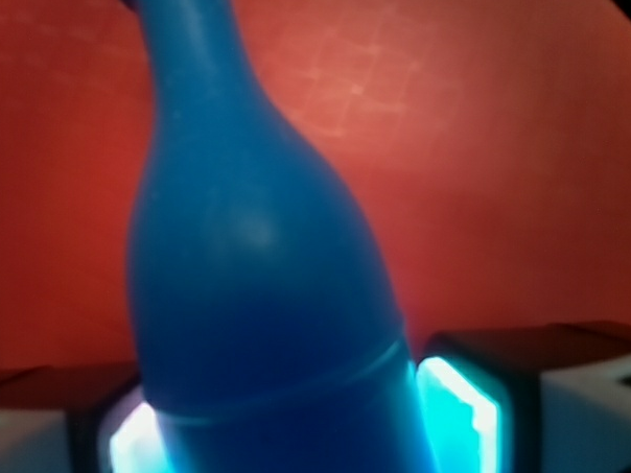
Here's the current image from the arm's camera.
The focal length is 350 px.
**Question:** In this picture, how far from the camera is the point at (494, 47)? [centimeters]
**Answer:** The camera is 9.4 cm from the point at (494, 47).

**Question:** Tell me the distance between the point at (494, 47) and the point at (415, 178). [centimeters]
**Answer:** Estimated: 4.3 cm.

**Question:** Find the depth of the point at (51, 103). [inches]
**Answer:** Its depth is about 3.6 in.

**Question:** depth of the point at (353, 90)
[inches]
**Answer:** 3.7 in.

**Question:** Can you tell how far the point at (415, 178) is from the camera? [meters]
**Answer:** Approximately 0.096 m.

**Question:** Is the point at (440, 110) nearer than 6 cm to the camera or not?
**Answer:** No

